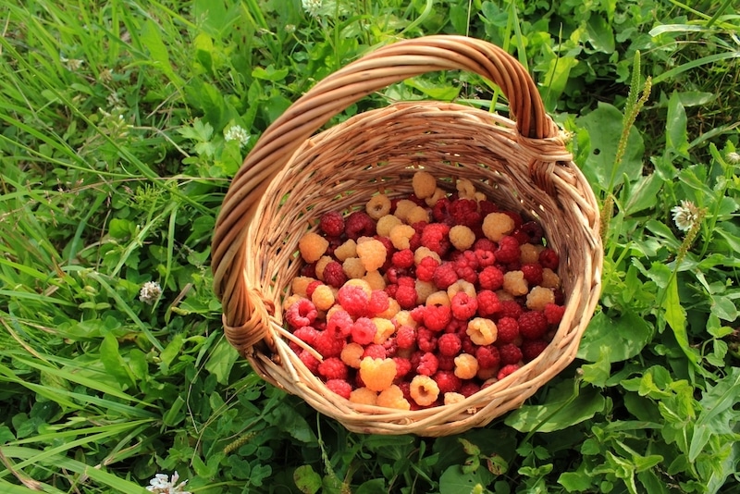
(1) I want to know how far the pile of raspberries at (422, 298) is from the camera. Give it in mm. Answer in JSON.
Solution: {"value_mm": 748}
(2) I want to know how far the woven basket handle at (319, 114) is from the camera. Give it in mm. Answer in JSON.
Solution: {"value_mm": 563}
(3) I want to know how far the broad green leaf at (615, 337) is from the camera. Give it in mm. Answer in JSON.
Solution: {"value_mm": 678}
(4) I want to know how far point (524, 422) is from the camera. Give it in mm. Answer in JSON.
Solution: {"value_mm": 659}
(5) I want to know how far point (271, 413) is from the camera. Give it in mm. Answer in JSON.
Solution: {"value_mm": 699}
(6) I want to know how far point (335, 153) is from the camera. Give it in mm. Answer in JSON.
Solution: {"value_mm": 748}
